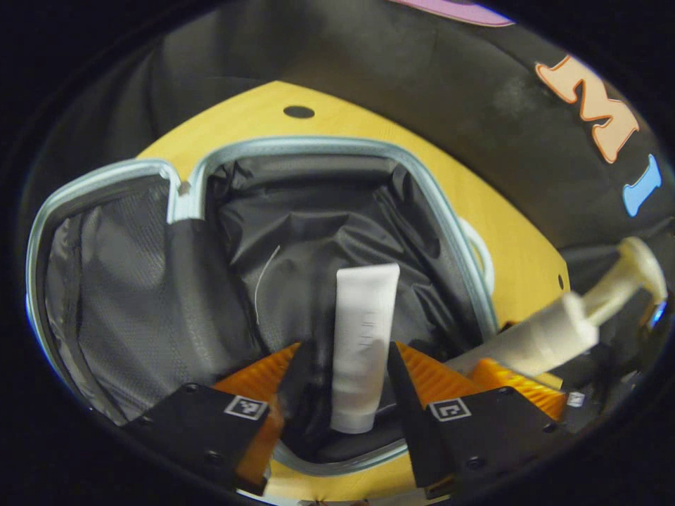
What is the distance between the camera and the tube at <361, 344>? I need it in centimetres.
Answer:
Somewhere near 13.0cm.
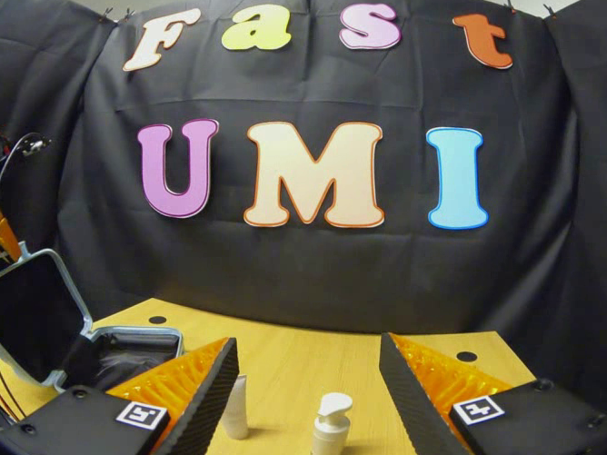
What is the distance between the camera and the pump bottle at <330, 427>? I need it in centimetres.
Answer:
Somewhere near 27.9cm.
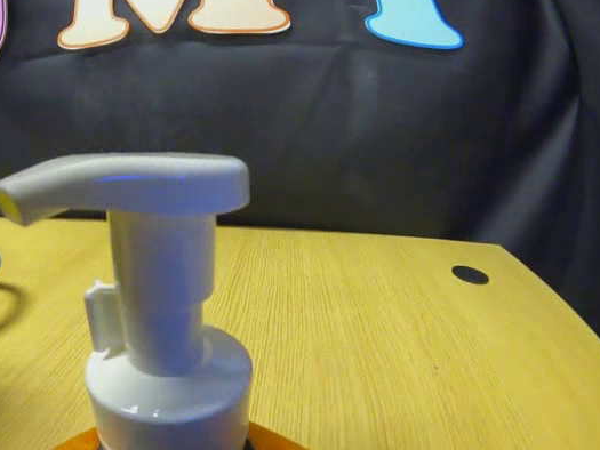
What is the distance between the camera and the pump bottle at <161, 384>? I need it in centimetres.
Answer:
Somewhere near 7.6cm.
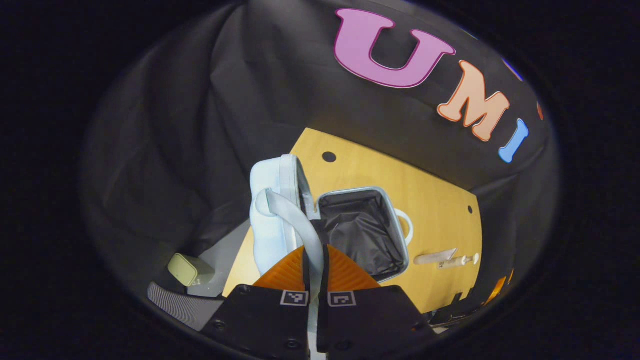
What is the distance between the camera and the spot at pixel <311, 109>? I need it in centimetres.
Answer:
Somewhere near 53.7cm.
